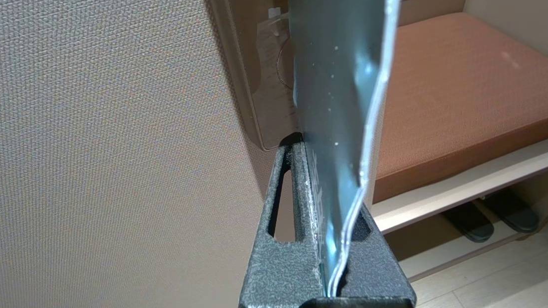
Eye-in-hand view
Q1. Which one is closer to the lens, pixel (20, 259) or pixel (85, 42), in this image?
1: pixel (20, 259)
2: pixel (85, 42)
A1. 2: pixel (85, 42)

Q2. Identify whichever of pixel (182, 103) and pixel (247, 56) lies farther from the camera.
1: pixel (247, 56)
2: pixel (182, 103)
A2. 2: pixel (182, 103)

Q3. What's the 3D distance pixel (182, 103) to pixel (217, 194)?
1: 11.9 centimeters
2: 7.8 centimeters
A3. 2: 7.8 centimeters

